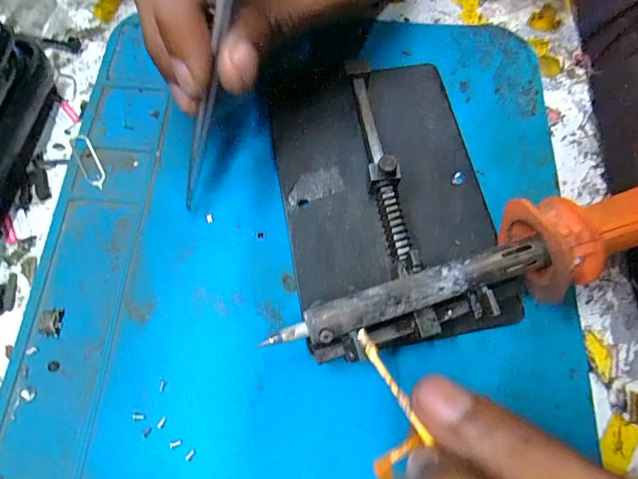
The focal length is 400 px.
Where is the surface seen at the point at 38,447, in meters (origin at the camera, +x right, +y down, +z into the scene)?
(-0.090, 0.067, 0.128)

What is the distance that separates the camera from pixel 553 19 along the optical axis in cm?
19.3

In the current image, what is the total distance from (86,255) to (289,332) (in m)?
0.085

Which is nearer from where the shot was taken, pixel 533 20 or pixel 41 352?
pixel 41 352

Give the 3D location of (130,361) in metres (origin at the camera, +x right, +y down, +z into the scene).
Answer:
(-0.065, 0.042, 0.137)

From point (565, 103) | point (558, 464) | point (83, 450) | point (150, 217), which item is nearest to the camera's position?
point (558, 464)

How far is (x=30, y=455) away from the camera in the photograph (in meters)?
0.127

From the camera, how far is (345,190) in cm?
15.9

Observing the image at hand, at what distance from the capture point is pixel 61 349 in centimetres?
13.9

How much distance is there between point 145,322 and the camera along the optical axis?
0.142 metres

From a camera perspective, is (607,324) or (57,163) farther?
(57,163)

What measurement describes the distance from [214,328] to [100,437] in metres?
0.049

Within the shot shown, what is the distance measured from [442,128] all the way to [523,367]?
99 mm

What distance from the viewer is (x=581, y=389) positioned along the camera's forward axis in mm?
136

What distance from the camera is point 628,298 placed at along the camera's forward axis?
5.81 inches

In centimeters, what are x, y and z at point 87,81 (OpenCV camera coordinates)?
(-10.5, -7.2, 18.1)

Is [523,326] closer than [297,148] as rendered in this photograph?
Yes

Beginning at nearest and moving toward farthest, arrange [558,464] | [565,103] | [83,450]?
[558,464]
[83,450]
[565,103]

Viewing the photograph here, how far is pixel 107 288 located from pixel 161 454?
60 millimetres

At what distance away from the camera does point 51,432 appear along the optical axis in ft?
0.426

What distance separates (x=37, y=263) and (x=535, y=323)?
185mm

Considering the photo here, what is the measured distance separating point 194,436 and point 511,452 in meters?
0.099

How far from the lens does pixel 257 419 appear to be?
133 mm
